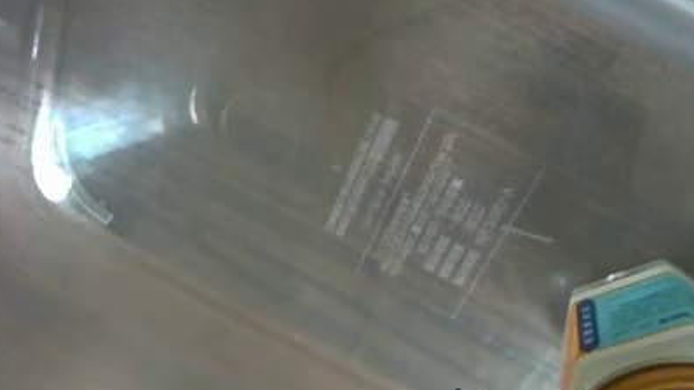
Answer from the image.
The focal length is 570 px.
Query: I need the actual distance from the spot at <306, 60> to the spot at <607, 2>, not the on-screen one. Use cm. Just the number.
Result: 6.9
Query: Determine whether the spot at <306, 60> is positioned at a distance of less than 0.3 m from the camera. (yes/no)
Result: yes
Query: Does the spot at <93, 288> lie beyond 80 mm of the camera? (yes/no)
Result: yes
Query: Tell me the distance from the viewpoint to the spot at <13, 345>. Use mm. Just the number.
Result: 208
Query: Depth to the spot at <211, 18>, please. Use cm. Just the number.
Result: 14.5
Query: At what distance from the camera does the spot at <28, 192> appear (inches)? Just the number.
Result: 7.2
